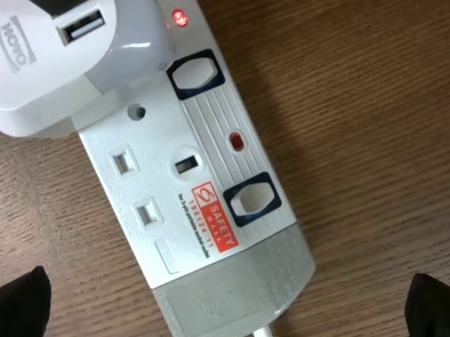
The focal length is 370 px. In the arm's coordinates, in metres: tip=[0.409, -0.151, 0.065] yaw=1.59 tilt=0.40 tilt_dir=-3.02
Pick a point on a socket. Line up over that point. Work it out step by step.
Socket: at (199, 192)
Spot straight below the gripper: (234, 240)
Offset right in the picture ≈ -0.014 m
Offset up in the picture ≈ 0.019 m
Picture right, in the arm's axes = (cos(yaw), sin(yaw)) = (cos(1.59), sin(1.59)) = (-0.019, 1.000)
Picture up, in the arm's axes = (-sin(yaw), cos(yaw)) = (-1.000, -0.019)
Move = offset right × picture right + offset up × picture up = -0.014 × (-0.019, 1.000) + 0.019 × (-1.000, -0.019) = (-0.019, -0.014) m
Goal = tip + move = (0.409, -0.151) + (-0.019, -0.014) = (0.390, -0.165) m
Length of the move = √((-0.019)² + (-0.014)²) = 0.024 m
Lined up to begin with (within 0.02 m)? 0.024 ≥ 0.02, so no
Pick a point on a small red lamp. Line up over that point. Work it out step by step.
Small red lamp: at (177, 17)
Spot straight below the gripper: (234, 240)
Offset right in the picture ≈ -0.022 m
Offset up in the picture ≈ 0.088 m
Picture right, in the arm's axes = (cos(yaw), sin(yaw)) = (cos(1.59), sin(1.59)) = (-0.019, 1.000)
Picture up, in the arm's axes = (-sin(yaw), cos(yaw)) = (-1.000, -0.019)
Move = offset right × picture right + offset up × picture up = -0.022 × (-0.019, 1.000) + 0.088 × (-1.000, -0.019) = (-0.088, -0.024) m
Goal = tip + move = (0.409, -0.151) + (-0.088, -0.024) = (0.321, -0.175) m
Length of the move = √((-0.088)² + (-0.024)²) = 0.091 m
Lined up to begin with (within 0.02 m)? 0.091 ≥ 0.02, so no
